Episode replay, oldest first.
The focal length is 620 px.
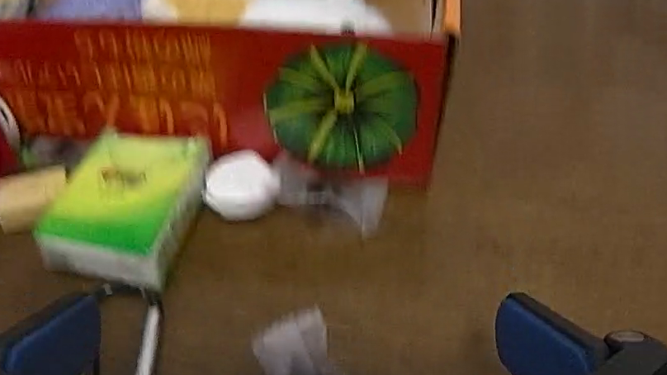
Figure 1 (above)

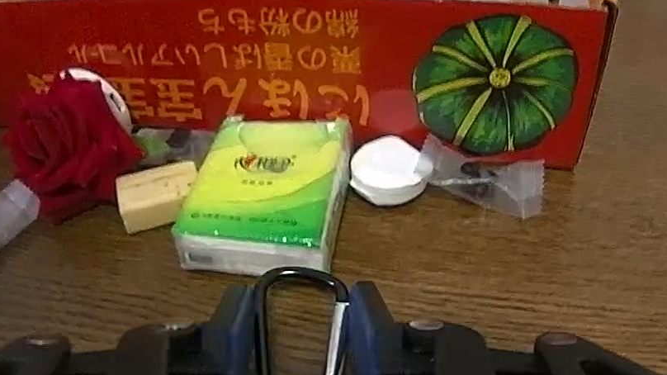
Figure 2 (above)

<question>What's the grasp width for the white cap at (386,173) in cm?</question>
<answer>2.9 cm</answer>
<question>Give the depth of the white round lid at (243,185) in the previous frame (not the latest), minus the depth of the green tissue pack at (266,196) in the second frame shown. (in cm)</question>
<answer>3.6 cm</answer>
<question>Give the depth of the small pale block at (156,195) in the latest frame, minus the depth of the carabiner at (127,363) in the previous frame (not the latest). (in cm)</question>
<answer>3.3 cm</answer>
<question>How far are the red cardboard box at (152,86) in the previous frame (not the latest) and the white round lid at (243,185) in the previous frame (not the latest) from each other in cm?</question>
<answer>5.5 cm</answer>
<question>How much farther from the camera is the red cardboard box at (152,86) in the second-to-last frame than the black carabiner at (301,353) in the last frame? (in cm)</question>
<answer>7.1 cm</answer>
